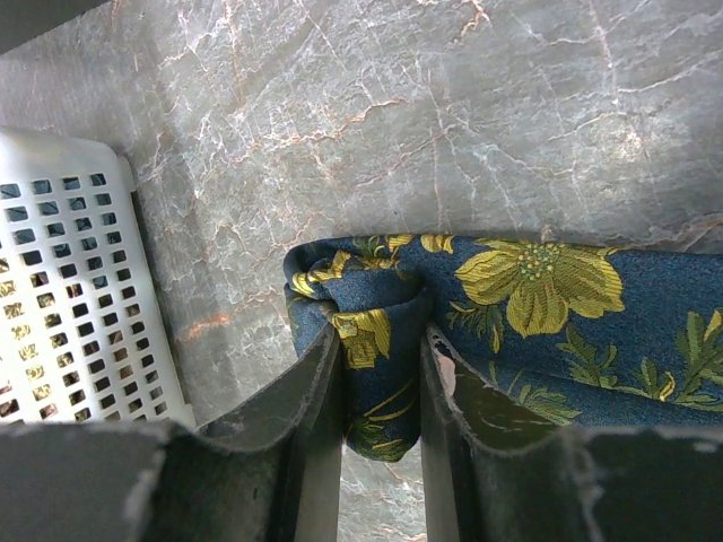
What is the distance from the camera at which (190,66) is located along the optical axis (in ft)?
0.700

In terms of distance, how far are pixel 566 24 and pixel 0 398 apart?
0.260 meters

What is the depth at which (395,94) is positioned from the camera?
5.66 inches

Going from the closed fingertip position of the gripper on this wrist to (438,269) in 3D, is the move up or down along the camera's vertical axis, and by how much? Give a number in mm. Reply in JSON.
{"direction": "up", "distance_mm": 20}

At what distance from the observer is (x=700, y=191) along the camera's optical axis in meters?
0.097

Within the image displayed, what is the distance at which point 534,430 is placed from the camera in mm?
70

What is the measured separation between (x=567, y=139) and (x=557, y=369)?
0.055 metres

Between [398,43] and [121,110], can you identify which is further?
[121,110]

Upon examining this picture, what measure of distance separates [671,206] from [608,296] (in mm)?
24

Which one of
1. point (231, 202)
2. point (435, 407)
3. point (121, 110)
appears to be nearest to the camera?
point (435, 407)

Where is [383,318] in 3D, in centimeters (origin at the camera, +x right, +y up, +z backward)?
(0.5, -1.1, -11.6)

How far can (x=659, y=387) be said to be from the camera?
0.099 meters

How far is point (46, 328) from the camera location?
0.240 m

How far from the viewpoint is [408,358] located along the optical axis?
0.392 ft

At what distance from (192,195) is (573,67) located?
7.43 inches

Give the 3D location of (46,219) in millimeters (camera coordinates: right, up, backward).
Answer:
(-150, 24, -240)

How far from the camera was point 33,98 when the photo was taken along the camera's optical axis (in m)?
0.361

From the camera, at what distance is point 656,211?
104 millimetres

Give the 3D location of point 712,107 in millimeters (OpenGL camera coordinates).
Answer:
(69, 32, -92)

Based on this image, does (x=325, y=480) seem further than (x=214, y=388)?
No

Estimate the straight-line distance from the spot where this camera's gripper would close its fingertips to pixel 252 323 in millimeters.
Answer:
106

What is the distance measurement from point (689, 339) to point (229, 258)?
7.55 inches

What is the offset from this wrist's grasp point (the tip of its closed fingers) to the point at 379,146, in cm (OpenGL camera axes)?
(-0.1, 5.8, -0.4)

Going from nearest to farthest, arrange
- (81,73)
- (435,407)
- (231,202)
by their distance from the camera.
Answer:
1. (435,407)
2. (231,202)
3. (81,73)

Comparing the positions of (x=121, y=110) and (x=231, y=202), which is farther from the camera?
(x=121, y=110)

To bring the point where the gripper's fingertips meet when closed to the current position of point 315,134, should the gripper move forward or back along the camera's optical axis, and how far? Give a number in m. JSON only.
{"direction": "forward", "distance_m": 0.023}
